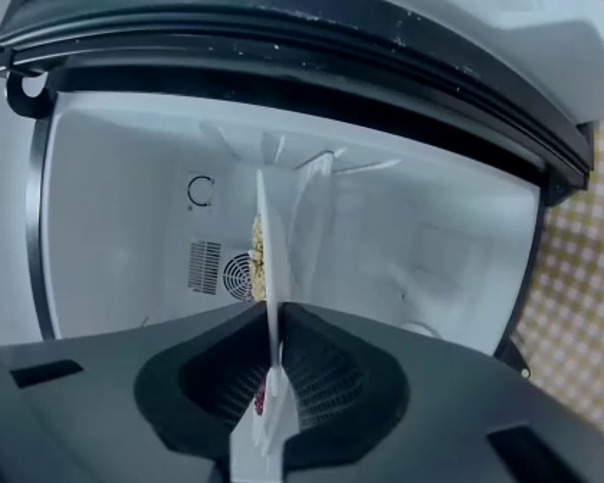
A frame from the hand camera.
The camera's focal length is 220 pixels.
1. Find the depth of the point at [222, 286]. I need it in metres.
0.341 m.
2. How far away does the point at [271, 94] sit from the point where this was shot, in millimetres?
94 mm.
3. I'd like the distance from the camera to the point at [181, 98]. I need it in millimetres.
93 mm.
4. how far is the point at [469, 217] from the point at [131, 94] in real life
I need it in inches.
13.7 in.
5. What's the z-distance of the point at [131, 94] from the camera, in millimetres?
85 mm.
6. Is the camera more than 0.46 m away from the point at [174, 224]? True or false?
False.
